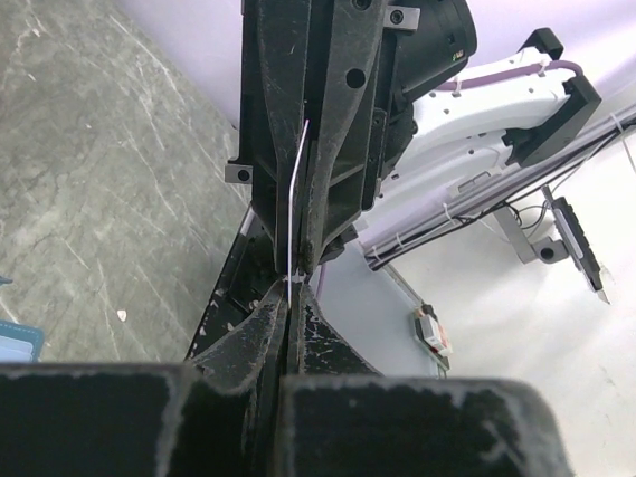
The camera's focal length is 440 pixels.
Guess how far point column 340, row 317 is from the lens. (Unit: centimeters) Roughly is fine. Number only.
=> 70
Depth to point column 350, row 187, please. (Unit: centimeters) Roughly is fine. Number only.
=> 20
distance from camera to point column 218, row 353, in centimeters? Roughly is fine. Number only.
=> 8
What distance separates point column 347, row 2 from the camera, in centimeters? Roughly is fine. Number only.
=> 17
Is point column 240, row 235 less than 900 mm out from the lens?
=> yes
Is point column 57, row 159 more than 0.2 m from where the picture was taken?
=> yes
